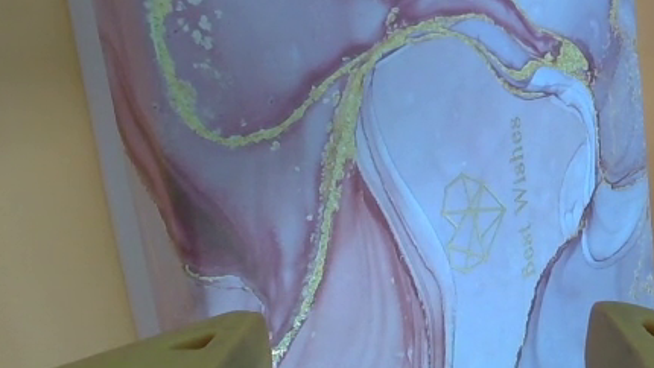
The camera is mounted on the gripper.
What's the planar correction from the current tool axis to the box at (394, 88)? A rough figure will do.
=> left 1cm, then up 2cm
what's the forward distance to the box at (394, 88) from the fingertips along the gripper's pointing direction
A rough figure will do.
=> about 5cm
